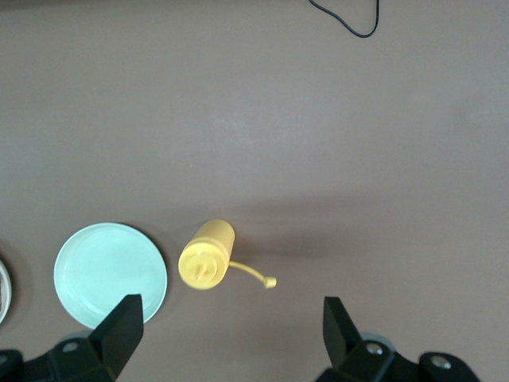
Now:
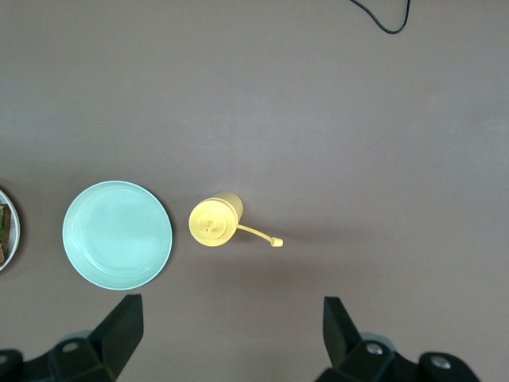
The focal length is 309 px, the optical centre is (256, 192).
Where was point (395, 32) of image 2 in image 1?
[368, 35]
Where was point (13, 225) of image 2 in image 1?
[2, 280]
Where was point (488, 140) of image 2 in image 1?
[473, 134]
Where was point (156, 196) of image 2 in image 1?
[144, 233]
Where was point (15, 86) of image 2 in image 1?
out of view
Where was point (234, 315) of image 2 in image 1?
[239, 340]
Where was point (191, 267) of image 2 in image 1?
[190, 299]
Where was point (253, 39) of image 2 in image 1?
[222, 60]
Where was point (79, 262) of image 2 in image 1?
[76, 309]
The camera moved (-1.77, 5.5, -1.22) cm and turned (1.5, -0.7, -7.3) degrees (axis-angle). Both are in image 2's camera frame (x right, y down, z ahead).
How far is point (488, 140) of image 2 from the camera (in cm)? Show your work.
In image 1: (473, 134)
Lens distortion: small
Without the rotation = (473, 134) rotated by (-1.5, 0.7, 7.3) degrees = (483, 170)
Disparity in y = 170 − 140 = 30 px
Pixels from centre = 170 − 192 = -22 px
Depth = (focal length × move down − pixels from centre × move ahead) ÷ disparity = (309 × 5.5 − (-22) × (-1.22)) ÷ 30 = (1699.5 − 26.84) ÷ 30 = 1672.66 ÷ 30 = 55.8 cm
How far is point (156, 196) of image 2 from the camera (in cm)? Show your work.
In image 1: (144, 233)
Lens distortion: small
Without the rotation = (144, 233) rotated by (-1.5, 0.7, 7.3) degrees = (143, 227)
Disparity in y = 227 − 196 = 31 px
Pixels from centre = 227 − 192 = 35 px
Depth = (focal length × move down − pixels from centre × move ahead) ÷ disparity = (309 × 5.5 − 35 × (-1.22)) ÷ 31 = (1699.5 − (-42.7)) ÷ 31 = 1742.2 ÷ 31 = 56.2 cm
